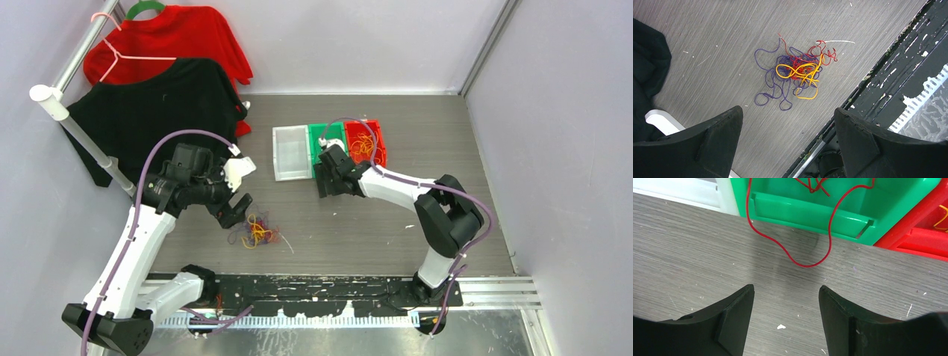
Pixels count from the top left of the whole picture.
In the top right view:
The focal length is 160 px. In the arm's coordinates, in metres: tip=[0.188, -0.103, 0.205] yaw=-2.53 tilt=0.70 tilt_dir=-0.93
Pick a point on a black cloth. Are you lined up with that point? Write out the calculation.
Black cloth: pixel (647, 74)
Going straight down, the gripper lands at: (791, 82)
Error right in the image: about -0.276 m
Error up in the image: about 0.021 m
Image right, in the arm's axes = (cos(yaw), sin(yaw)) = (cos(-2.53), sin(-2.53)) = (-0.819, -0.574)
Image up, in the arm's axes = (-sin(yaw), cos(yaw)) = (0.574, -0.819)
Move = error right * image right + error up * image up = -0.276 * (-0.819, -0.574) + 0.021 * (0.574, -0.819) = (0.238, 0.141) m
Target = tip + move = (0.188, -0.103) + (0.238, 0.141) = (0.426, 0.038) m
Length of the move = sqrt(0.238^2 + 0.141^2) = 0.277 m
Lined up (within 0.02 m)? 0.277 >= 0.02, so no
